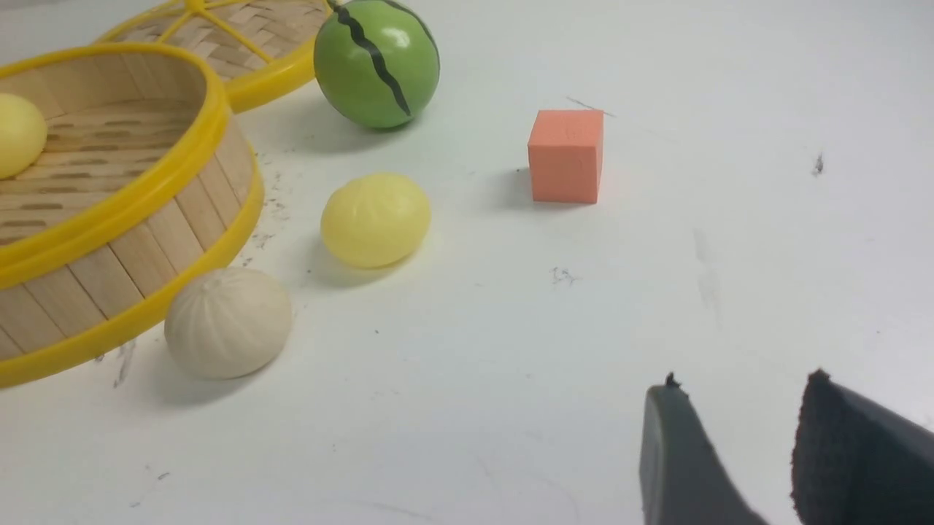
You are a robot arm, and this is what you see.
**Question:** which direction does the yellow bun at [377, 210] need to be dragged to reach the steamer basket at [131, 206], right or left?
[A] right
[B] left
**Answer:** [B] left

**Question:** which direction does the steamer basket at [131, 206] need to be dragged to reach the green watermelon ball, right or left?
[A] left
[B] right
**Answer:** [B] right

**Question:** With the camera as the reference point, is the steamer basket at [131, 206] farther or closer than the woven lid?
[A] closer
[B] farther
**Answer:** [A] closer

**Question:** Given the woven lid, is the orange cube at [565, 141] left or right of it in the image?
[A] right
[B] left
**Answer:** [A] right

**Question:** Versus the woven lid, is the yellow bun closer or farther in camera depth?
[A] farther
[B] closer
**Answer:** [B] closer

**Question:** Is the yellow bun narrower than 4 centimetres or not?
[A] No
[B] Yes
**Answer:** [A] No

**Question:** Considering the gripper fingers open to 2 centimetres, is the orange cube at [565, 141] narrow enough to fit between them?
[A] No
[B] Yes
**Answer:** [A] No

